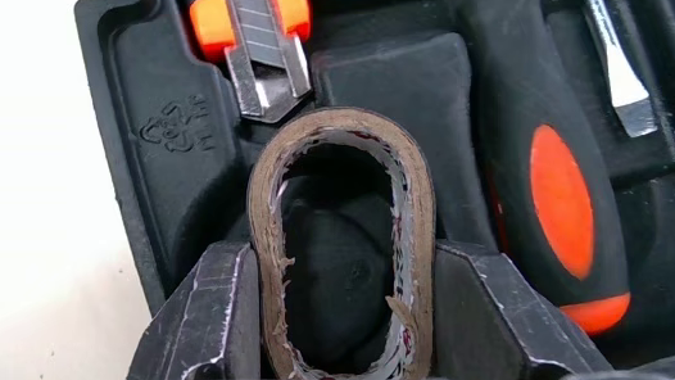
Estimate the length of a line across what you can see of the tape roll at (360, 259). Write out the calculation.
Physical span ≈ 3.2 cm
Opposite edges: (260, 267), (433, 254)
Span in the image = sqrt((433 - 260)^2 + (267 - 254)^2) = 173 px
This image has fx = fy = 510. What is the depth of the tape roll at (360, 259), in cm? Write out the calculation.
Depth = focal length * physical span / span in the image = 510 * 3.2 / 173 = 9.4 cm
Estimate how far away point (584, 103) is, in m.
0.12
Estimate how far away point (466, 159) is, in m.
0.11
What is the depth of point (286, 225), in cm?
10.5
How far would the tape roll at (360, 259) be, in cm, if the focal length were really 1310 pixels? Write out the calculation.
Depth = focal length * physical span / span in the image = 1310 * 3.2 / 173 = 24.2 cm
